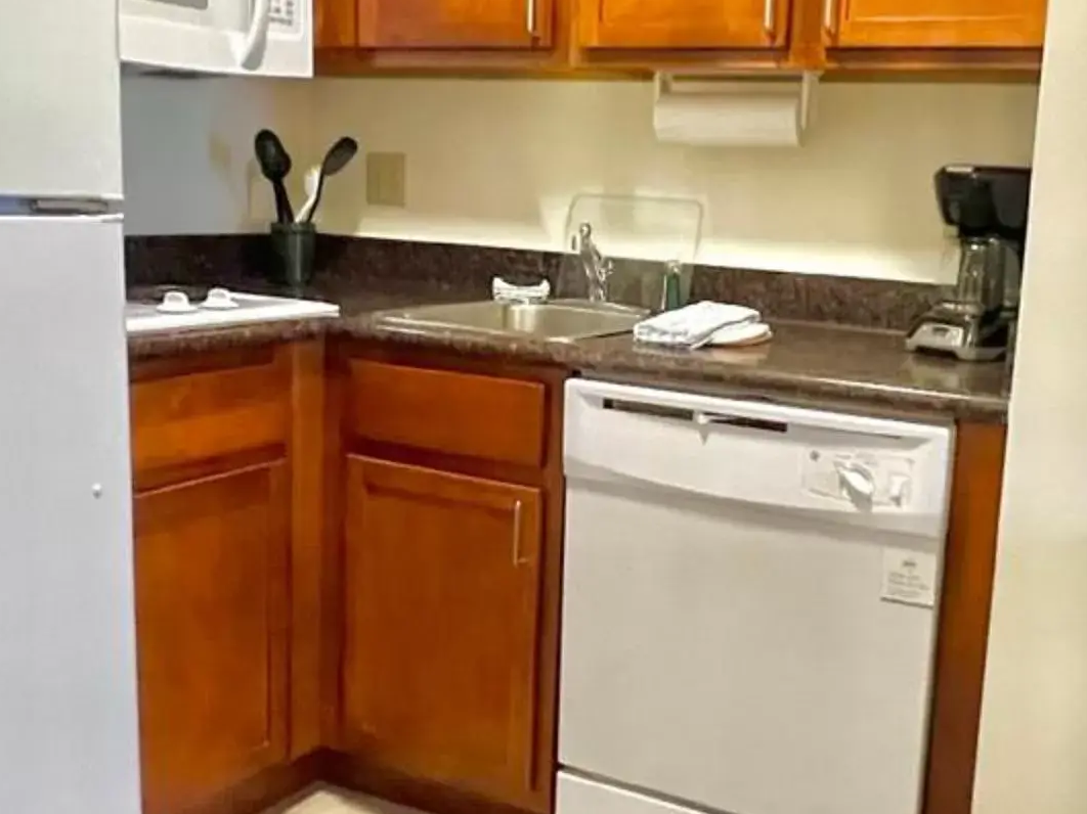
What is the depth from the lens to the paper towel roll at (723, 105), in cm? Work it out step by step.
Opposite edges: (652, 109), (810, 112)
Real span parallel to the image plane ≈ 30.4 cm
Span in the image = √((810 − 652)² + (112 − 109)²) = 158 px
Focal length ≈ 1190 px
Distance from the camera = focal length × real span ÷ span in the image = 1190 × 30.4 ÷ 158 = 229.0 cm
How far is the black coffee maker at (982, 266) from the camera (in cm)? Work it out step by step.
Opposite edges: (988, 165), (957, 359)
Real span parallel to the image plane ≈ 32.7 cm
Span in the image = √((988 − 957)² + (359 − 165)²) = 196 px
Distance from the camera = focal length × real span ÷ span in the image = 1190 × 32.7 ÷ 196 = 198.5 cm
